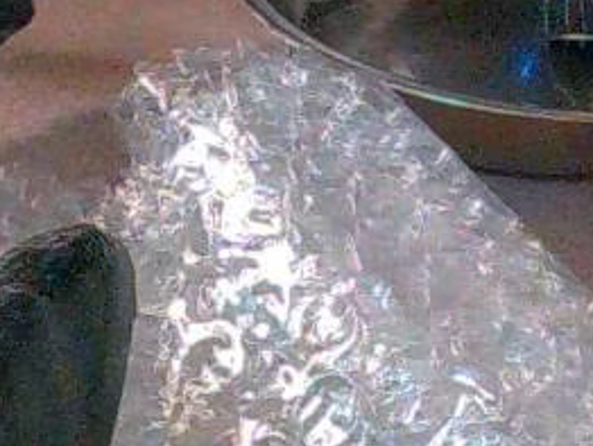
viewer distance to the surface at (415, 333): 0.125 meters
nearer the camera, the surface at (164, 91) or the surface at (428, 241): the surface at (428, 241)
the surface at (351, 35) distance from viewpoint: 0.290 meters
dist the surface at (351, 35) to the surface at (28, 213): 0.143 meters
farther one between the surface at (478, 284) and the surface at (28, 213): the surface at (28, 213)
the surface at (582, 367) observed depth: 0.117 meters
